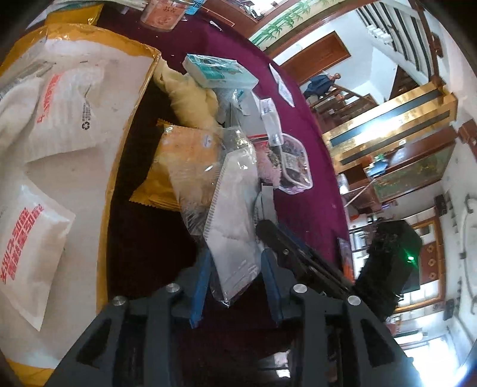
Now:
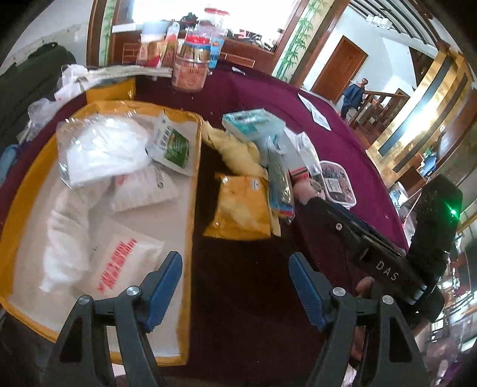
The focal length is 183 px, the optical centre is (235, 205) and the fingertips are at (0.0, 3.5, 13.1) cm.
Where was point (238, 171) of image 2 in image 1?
[188, 122]
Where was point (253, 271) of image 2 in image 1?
[185, 250]
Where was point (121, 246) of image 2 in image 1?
[25, 215]
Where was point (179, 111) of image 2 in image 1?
[137, 43]
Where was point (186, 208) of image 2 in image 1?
[112, 161]
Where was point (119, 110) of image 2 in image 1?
[70, 35]
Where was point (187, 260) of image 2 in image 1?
[103, 240]
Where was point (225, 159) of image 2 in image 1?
[175, 105]
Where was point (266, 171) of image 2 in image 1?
[222, 129]
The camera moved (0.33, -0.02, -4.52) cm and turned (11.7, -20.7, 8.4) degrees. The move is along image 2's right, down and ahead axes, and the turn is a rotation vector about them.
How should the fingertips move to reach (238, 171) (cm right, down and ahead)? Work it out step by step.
Match in image 1: (188, 122)
Lens distortion: too large to triangulate
Estimated depth ≈ 22.1 cm
Right of the camera = (x - centre x) × depth / focal length = (238 - 235) × 22.1 / 183 = 0.4 cm
Down from the camera = (y - centre y) × depth / focal length = (171 - 205) × 22.1 / 183 = -4.1 cm
From the fingertips = (right, down, depth) - fingertips = (0.4, -4.1, 22.1) - (0.0, 3.5, 13.1) = (0.4, -7.6, 9.0) cm
If I closed now, would that point be between the fingertips? no
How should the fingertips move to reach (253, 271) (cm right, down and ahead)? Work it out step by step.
Match in image 1: (185, 250)
Lens distortion: small
With the camera's turn undone = (185, 250) rotated by (-11.7, 20.7, -8.4) degrees = (261, 293)
Parallax in y = 293 - 271 = 22 px
Pixels from centre = 293 - 205 = 88 px
Depth = (focal length × move down - pixels from centre × move ahead) / parallax = (183 × (-0.02) - 88 × (-4.52)) / 22 = (-3.66 - (-397.76)) / 22 = 394.1 / 22 = 17.9 cm
Right of the camera ≈ 1.9 cm
Down from the camera ≈ 6.8 cm
From the fingertips = (right, down, depth) - fingertips = (1.9, 6.8, 17.9) - (0.0, 3.5, 13.1) = (1.9, 3.3, 4.8) cm
If I closed now, would that point be between the fingertips? no
